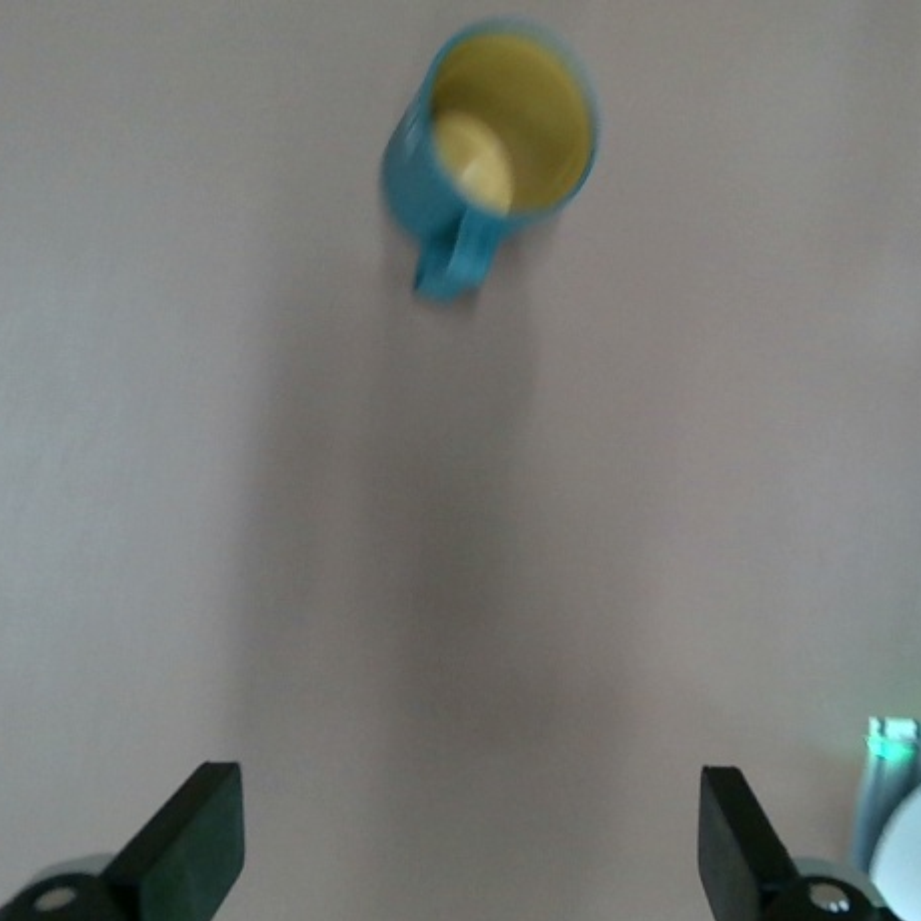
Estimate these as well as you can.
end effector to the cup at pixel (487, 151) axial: 25.8 cm
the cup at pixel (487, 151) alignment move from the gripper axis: 0.9 cm to the left and 21.6 cm up
